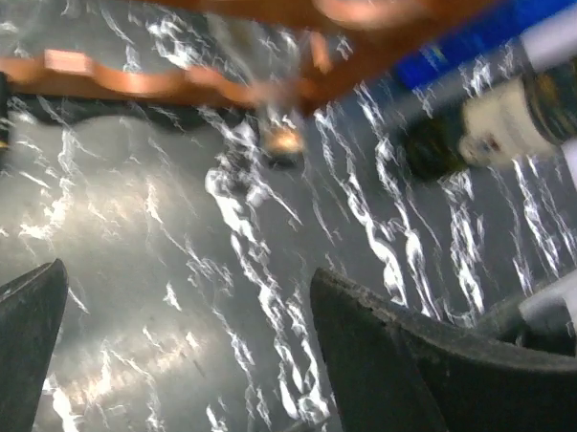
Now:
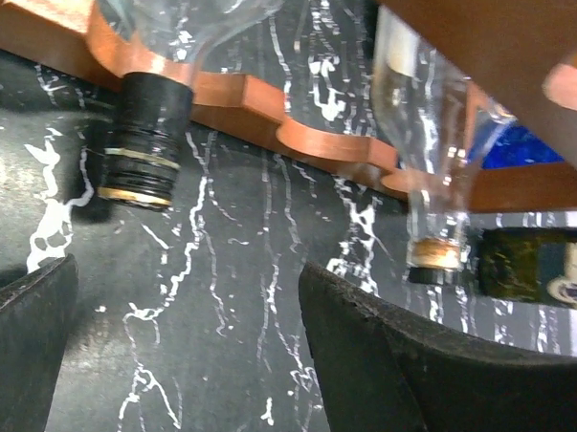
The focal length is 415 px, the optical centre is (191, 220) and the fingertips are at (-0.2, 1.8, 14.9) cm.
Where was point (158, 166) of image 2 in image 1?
out of view
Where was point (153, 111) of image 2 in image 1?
out of view
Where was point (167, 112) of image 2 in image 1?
out of view
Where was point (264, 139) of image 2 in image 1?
[100, 91]
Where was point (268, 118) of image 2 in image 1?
[77, 74]
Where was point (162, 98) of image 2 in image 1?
out of view
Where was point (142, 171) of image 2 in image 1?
out of view
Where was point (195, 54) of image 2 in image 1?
out of view
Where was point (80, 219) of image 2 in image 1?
out of view
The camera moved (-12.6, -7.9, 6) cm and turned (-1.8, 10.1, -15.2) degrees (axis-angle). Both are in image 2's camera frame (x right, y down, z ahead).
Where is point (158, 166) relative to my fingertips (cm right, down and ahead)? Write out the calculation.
In image 1: out of view, so can't triangulate
Depth ≈ 15.1 cm
Right of the camera = (x - centre x) * depth / focal length = (158 - 191) * 15.1 / 415 = -1.2 cm
Down from the camera = (y - centre y) * depth / focal length = (166 - 220) * 15.1 / 415 = -2.0 cm
Offset = (right, down, depth) - fingertips = (-1.2, -2.0, 15.1) - (-0.2, 1.8, 14.9) = (-1.0, -3.8, 0.2) cm
Between the fingers? no
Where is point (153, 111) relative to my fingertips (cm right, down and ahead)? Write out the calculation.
In image 1: out of view, so can't triangulate
Depth ≈ 15.0 cm
Right of the camera = (x - centre x) * depth / focal length = (153 - 191) * 15.0 / 415 = -1.4 cm
Down from the camera = (y - centre y) * depth / focal length = (111 - 220) * 15.0 / 415 = -3.9 cm
Offset = (right, down, depth) - fingertips = (-1.4, -3.9, 15.0) - (-0.2, 1.8, 14.9) = (-1.2, -5.7, 0.1) cm
Between the fingers? no
